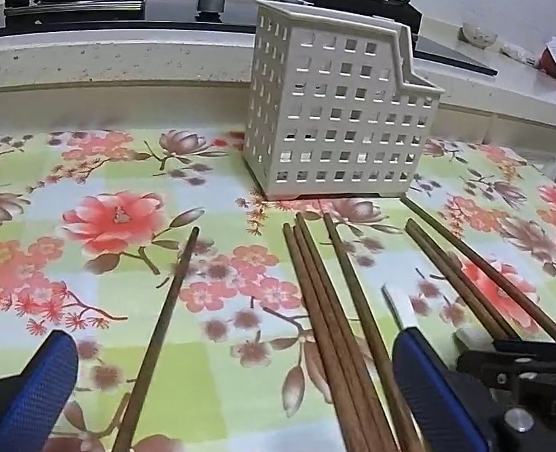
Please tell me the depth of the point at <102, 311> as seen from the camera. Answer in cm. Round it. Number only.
21

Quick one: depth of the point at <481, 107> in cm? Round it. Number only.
51

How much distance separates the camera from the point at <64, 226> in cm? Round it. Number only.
26

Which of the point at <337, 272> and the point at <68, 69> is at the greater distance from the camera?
point at <68, 69>

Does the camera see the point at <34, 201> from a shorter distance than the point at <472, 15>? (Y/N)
Y

